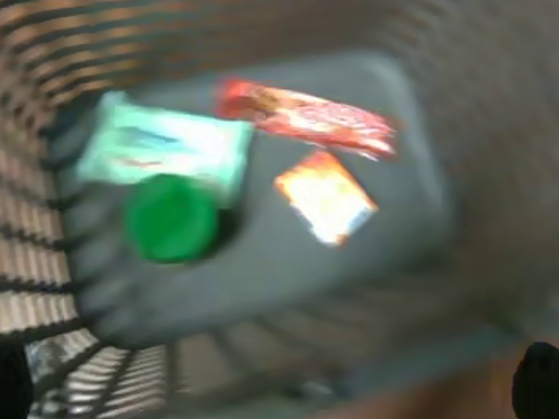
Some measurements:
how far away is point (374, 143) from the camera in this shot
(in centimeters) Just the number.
49.9
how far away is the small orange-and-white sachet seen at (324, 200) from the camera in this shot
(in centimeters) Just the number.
46.8
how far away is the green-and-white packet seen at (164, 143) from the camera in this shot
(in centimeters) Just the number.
44.1
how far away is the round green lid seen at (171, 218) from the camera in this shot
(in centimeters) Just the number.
37.3
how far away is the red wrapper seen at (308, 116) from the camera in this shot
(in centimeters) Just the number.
48.9
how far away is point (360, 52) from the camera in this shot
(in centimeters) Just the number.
51.3
